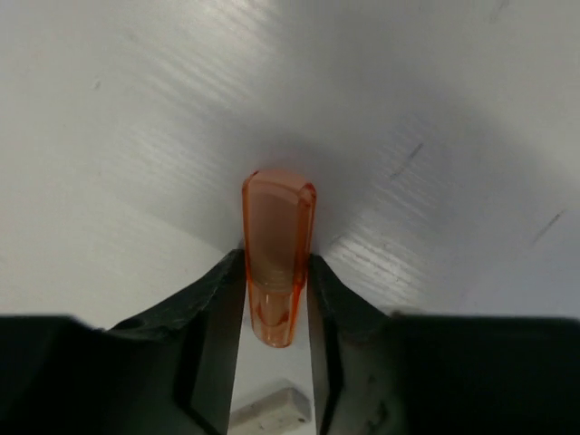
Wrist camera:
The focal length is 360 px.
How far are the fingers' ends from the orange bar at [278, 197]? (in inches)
1.4

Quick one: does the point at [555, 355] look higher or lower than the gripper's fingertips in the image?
lower

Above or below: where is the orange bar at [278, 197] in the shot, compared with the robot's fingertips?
above

